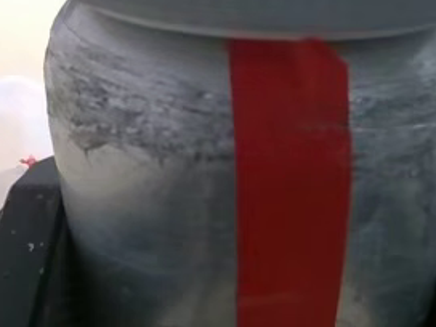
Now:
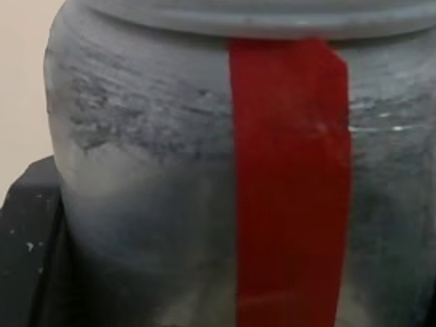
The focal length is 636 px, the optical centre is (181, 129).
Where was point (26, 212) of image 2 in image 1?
on the gripper
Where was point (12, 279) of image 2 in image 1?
on the gripper
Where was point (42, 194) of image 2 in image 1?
on the gripper
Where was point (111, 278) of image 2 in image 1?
on the gripper
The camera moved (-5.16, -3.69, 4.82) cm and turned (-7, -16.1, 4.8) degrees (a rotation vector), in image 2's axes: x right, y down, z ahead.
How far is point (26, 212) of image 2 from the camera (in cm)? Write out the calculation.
In image 1: it moves with the camera, so can't triangulate
Depth by eye: about 7.3 cm
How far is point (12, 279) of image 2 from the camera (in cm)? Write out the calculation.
In image 1: it moves with the camera, so can't triangulate
Depth by eye: about 6.4 cm
